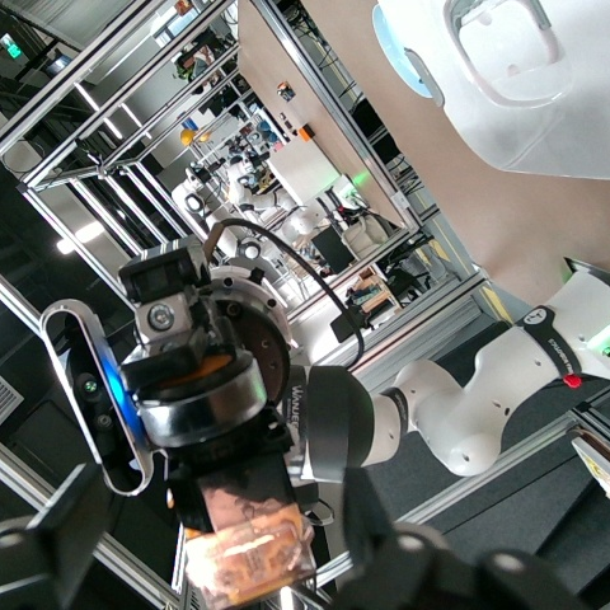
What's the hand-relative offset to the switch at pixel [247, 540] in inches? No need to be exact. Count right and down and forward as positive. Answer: +0, +3, +3
